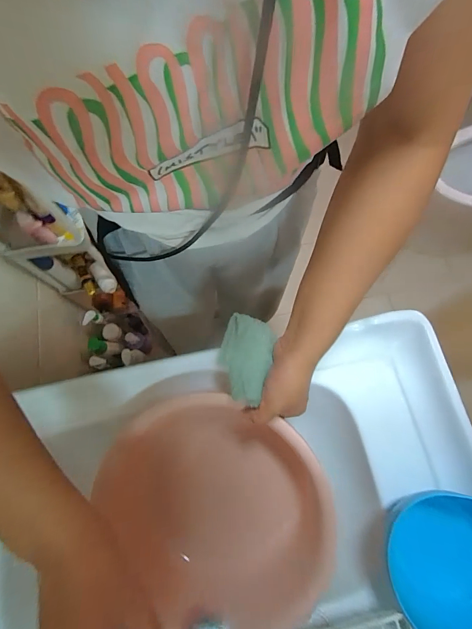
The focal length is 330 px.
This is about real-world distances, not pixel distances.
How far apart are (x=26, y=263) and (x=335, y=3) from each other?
927mm

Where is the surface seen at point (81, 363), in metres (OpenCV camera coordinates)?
(-0.532, 0.171, 1.123)

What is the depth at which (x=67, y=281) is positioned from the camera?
1002mm

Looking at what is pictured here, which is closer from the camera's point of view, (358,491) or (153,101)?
(153,101)

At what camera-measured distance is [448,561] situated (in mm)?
394

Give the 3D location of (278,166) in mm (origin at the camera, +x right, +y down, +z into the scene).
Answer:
(32, -111, 243)

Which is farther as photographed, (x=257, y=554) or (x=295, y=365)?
(x=257, y=554)

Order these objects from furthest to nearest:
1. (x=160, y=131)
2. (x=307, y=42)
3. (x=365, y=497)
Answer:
(x=365, y=497) > (x=160, y=131) > (x=307, y=42)

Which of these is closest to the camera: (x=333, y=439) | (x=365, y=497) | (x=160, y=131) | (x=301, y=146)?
(x=160, y=131)

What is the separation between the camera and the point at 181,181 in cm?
24.9

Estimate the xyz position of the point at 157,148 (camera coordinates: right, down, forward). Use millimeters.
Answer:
(-49, -105, 205)

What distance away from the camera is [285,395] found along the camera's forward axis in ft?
1.203

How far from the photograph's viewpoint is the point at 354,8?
157 mm

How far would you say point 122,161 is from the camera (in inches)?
8.01

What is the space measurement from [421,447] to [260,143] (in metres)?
0.466

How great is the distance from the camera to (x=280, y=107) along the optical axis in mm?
202

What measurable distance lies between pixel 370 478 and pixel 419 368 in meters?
0.174

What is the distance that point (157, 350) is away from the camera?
4.221 feet

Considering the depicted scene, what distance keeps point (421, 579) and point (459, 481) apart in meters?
0.130

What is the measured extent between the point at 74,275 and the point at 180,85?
3.195 feet

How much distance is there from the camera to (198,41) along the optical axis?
0.529 feet

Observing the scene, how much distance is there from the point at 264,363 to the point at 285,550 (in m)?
0.259
